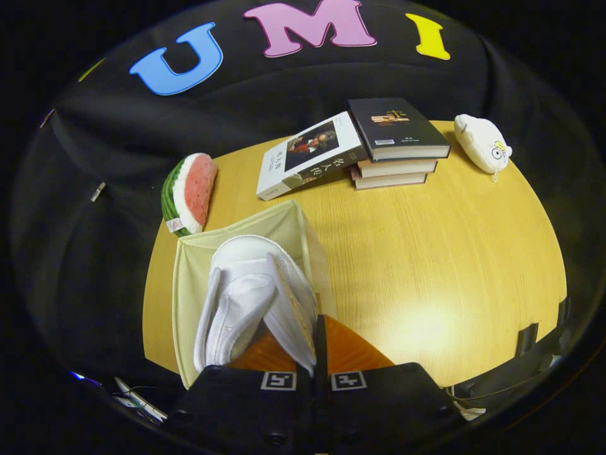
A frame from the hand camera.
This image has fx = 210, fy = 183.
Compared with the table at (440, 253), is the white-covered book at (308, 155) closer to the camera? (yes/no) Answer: no
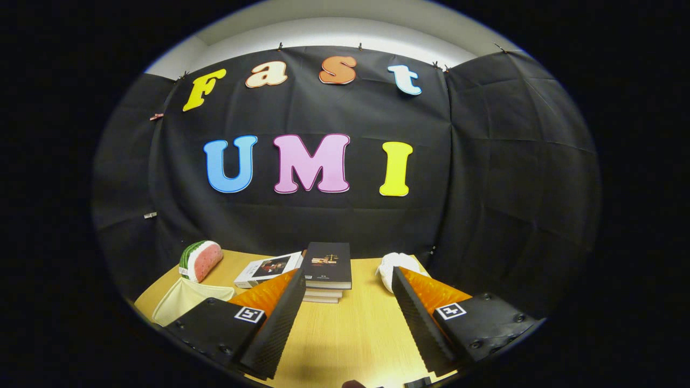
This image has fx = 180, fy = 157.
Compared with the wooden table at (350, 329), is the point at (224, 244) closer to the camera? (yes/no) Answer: no
